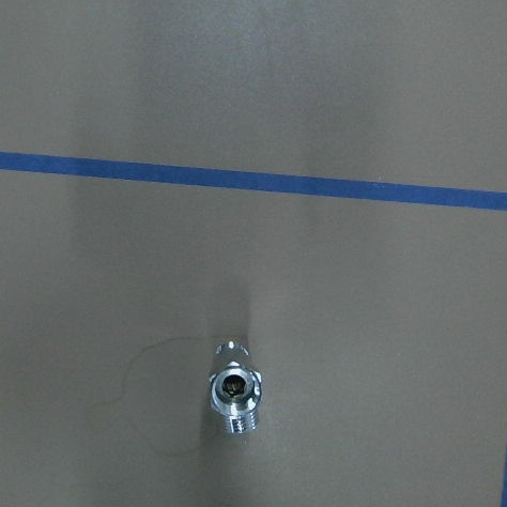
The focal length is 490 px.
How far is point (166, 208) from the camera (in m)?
0.285
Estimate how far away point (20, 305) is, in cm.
28.8
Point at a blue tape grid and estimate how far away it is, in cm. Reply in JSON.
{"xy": [298, 185], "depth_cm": 28.3}
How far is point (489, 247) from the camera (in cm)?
28.2
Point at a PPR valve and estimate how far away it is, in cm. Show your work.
Location: (234, 381)
Endpoints: (211, 387), (261, 387)
Size in the image = 261 − 211 = 50 px
Physical size ≈ 2.3 cm
Distance = focal length × physical size / size in the image = 490 × 2.3 / 50 = 22.5 cm
